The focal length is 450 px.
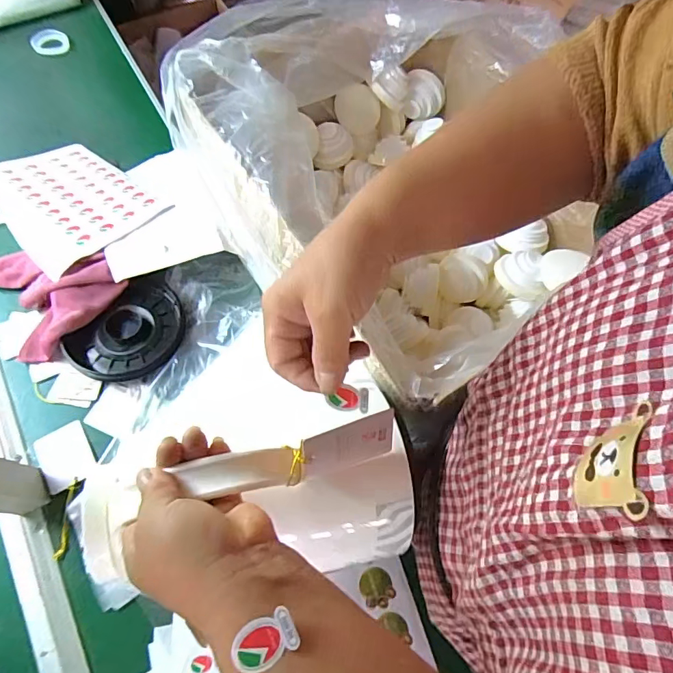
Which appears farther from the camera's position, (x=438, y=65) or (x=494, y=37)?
(x=438, y=65)

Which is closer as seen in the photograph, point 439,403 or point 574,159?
point 574,159

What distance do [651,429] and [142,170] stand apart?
27.45 inches

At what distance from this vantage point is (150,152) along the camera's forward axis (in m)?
0.697

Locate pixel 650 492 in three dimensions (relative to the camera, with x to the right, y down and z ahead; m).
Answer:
(0.111, 0.055, 0.158)

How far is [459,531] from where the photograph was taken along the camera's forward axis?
33.5cm

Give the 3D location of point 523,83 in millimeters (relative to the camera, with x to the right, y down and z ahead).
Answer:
(119, -161, 285)

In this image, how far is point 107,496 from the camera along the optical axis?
18.60 inches

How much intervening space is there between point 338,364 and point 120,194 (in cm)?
51.9

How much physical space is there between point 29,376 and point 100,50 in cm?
64.8

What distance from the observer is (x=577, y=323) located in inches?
9.60

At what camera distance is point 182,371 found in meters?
0.548

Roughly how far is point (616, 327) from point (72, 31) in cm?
104.2

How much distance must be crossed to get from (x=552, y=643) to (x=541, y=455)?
3.40 inches

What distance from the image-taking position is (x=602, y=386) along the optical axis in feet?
0.702

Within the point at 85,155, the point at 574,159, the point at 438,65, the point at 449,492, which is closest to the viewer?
the point at 574,159

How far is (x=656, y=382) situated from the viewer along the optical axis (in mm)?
191

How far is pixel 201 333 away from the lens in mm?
568

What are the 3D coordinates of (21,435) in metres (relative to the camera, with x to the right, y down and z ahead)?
(-0.362, 0.114, 0.514)

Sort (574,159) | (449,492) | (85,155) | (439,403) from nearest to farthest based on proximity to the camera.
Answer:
(574,159)
(449,492)
(439,403)
(85,155)

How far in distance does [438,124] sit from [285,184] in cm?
42.3

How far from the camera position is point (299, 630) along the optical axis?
0.204 metres

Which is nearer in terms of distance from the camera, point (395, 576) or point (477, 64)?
point (395, 576)
